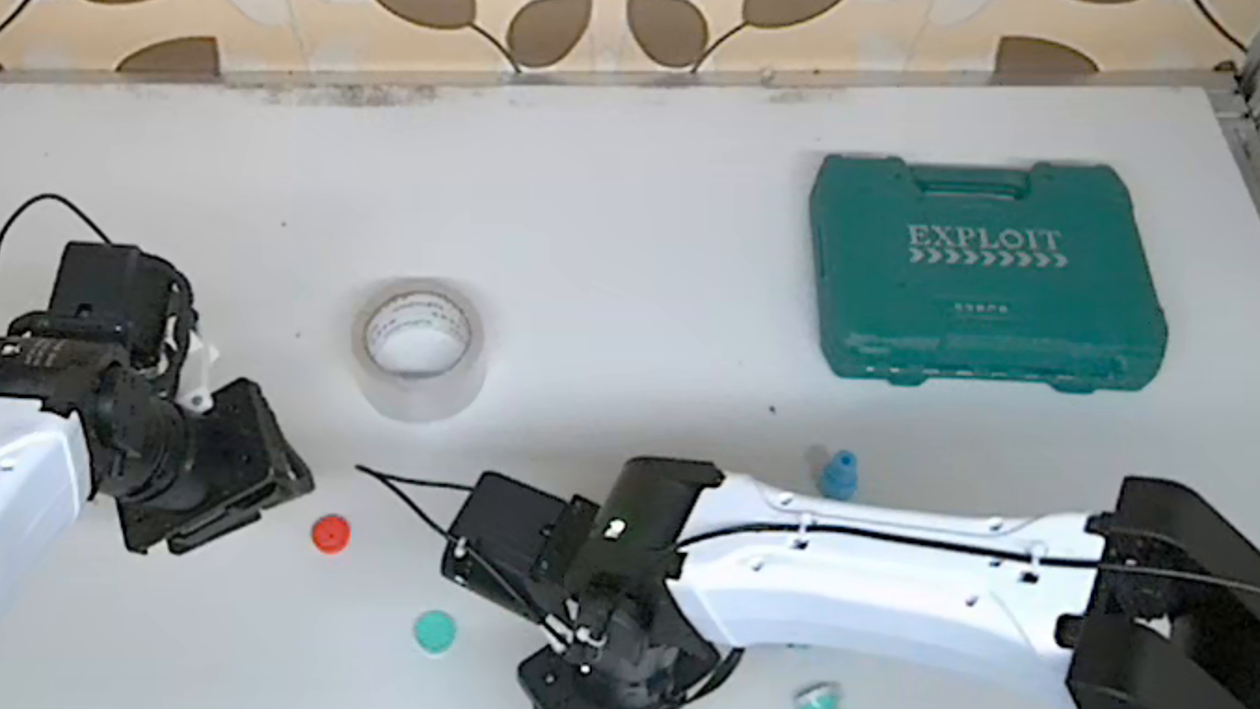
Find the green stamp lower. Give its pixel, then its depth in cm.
(821, 706), 86.8 cm
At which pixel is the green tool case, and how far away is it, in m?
(920, 272), 1.043 m
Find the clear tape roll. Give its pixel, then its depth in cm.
(419, 347), 104.3 cm
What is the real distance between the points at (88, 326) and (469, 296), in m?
0.417
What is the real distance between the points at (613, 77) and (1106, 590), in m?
0.813
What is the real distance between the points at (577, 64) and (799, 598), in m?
0.761
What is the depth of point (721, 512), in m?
0.606
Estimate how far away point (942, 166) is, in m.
1.114
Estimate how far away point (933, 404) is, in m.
1.020
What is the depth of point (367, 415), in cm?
102.3
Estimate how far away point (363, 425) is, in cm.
102.5
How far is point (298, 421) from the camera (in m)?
1.067
